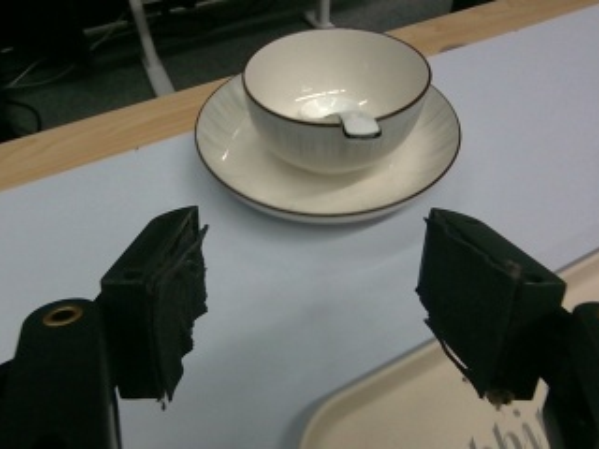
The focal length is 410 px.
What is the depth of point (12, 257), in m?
0.264
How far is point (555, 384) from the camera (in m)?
0.070
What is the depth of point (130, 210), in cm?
28.5
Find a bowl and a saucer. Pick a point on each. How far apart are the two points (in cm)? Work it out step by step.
Bowl: pixel (337, 81), depth ≈ 29.4 cm
Saucer: pixel (298, 195), depth ≈ 27.3 cm
Offset in the image plane ≈ 9.0 cm
Depth offset = 29.4 - 27.3 = 2.1 cm
Distance = sqrt(offset in the image plane^2 + depth offset^2) = sqrt(9.0^2 + 2.1^2) = 9.2 cm
